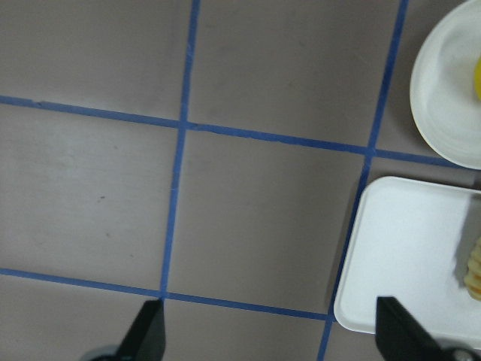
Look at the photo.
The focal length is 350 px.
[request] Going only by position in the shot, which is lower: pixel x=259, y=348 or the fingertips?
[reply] Pixel x=259, y=348.
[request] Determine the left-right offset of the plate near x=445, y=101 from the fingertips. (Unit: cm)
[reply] Right 23.1 centimeters.
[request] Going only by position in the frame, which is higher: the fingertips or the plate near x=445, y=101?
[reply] The plate near x=445, y=101.
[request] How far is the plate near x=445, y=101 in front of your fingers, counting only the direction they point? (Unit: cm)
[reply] 27.4 centimeters.
